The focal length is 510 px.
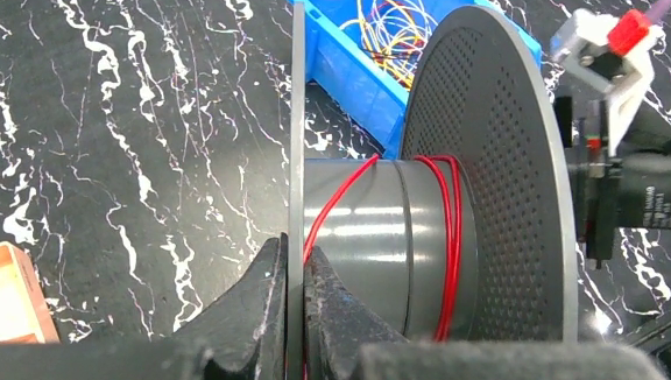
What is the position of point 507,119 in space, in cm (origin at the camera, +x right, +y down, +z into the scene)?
(4.9, -2.0, 14.8)

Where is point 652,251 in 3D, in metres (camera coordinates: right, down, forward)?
(0.344, 0.066, 0.565)

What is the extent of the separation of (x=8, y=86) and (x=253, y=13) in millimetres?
286

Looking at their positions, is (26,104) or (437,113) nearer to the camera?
(437,113)

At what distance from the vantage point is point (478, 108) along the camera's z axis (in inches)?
6.46

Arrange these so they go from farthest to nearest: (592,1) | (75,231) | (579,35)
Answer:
(592,1) > (75,231) > (579,35)

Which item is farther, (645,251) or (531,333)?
(645,251)

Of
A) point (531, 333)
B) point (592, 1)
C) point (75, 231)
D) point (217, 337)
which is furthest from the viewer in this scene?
point (592, 1)

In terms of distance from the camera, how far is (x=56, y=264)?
1.530 feet

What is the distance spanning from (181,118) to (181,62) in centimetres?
7.2

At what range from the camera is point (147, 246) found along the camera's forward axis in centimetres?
48.6

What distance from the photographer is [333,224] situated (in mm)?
168

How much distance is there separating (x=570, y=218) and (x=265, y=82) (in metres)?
0.485

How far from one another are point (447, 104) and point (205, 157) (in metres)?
0.385

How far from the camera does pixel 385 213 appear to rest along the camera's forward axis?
0.567 feet

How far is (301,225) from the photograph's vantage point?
11.7 centimetres

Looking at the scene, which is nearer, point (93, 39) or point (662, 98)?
point (93, 39)

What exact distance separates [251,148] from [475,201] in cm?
39.9

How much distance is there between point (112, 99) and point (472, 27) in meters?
0.467

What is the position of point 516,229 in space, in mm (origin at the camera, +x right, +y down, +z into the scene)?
(50, 11, 142)

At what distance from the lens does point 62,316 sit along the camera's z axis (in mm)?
451

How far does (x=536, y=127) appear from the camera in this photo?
0.133 metres

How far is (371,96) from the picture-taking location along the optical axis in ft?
1.636
